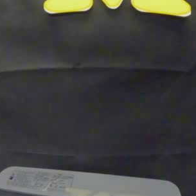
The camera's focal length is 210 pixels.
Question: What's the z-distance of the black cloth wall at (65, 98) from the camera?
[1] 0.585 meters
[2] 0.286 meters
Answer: 1

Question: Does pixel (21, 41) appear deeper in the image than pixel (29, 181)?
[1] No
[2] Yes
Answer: 2

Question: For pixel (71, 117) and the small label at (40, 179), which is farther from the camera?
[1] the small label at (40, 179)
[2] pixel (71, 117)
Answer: 2

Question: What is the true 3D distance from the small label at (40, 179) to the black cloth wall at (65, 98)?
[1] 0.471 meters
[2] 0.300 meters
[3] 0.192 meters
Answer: 2

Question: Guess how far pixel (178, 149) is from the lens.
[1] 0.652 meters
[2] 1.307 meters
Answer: 1

